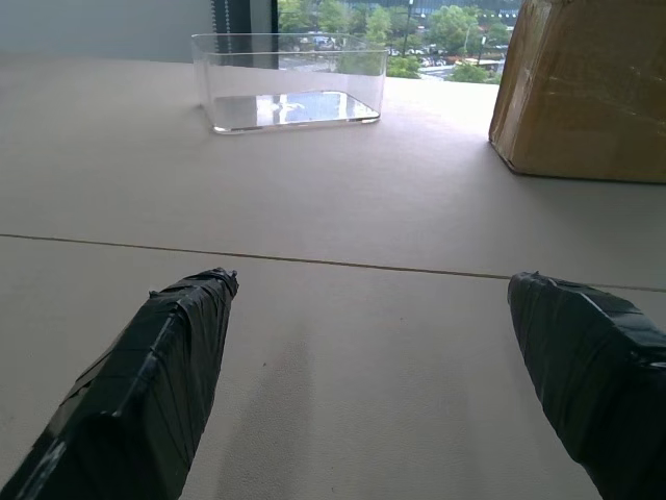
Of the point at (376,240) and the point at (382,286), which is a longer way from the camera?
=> point at (376,240)
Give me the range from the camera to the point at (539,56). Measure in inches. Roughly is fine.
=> 10
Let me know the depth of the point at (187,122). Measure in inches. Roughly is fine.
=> 14
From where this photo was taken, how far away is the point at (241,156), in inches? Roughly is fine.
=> 12
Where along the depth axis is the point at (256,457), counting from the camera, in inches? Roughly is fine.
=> 4
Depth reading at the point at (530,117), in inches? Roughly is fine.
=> 10
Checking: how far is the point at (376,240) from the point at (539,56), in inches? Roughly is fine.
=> 6
